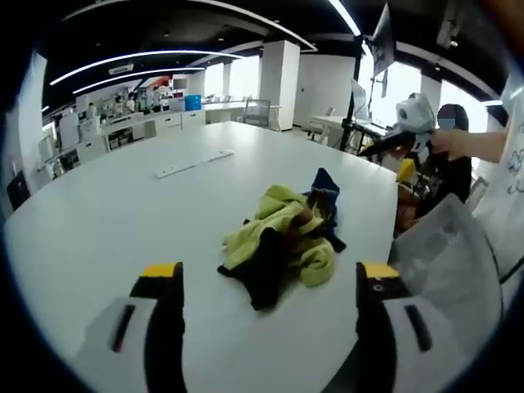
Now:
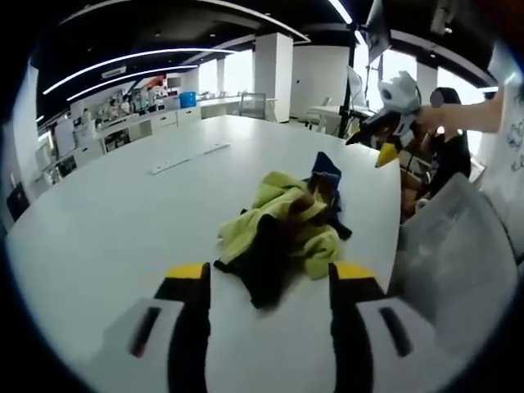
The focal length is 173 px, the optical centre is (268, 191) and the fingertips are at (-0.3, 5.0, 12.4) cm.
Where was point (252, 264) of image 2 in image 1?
[254, 270]
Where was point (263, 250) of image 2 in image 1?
[265, 259]
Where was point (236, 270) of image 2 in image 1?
[239, 276]
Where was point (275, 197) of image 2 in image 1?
[277, 210]
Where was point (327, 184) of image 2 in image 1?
[326, 200]
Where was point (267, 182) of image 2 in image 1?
[269, 194]
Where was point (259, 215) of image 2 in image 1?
[261, 227]
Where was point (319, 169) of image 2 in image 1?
[319, 185]
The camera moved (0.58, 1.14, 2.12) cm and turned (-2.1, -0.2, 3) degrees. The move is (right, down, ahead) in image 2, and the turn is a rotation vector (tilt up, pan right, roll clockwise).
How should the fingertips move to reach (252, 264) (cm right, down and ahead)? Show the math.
Same point in image 1: (254, 270)
Lens distortion: small
With the camera's turn undone = (254, 270) rotated by (2.1, 0.2, -3) degrees = (259, 263)
Shift in x = 259 - 252 = 7 px, too small to triangulate
Depth by eye ≈ 17.7 cm
Right of the camera ≈ -1.8 cm
Down from the camera ≈ 8.0 cm
Offset = (right, down, depth) - fingertips = (-1.8, 8.0, 17.7) - (-0.3, 5.0, 12.4) = (-1.5, 3.0, 5.3) cm
Between the fingers? no
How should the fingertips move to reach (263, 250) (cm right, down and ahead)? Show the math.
Same point in image 1: (265, 259)
Lens distortion: small
With the camera's turn undone = (265, 259) rotated by (2.1, 0.2, -3) degrees = (269, 252)
Shift in x = 269 - 263 = 6 px, too small to triangulate
Depth by eye ≈ 18.2 cm
Right of the camera ≈ -0.6 cm
Down from the camera ≈ 6.5 cm
Offset = (right, down, depth) - fingertips = (-0.6, 6.5, 18.2) - (-0.3, 5.0, 12.4) = (-0.3, 1.5, 5.8) cm
Between the fingers? no
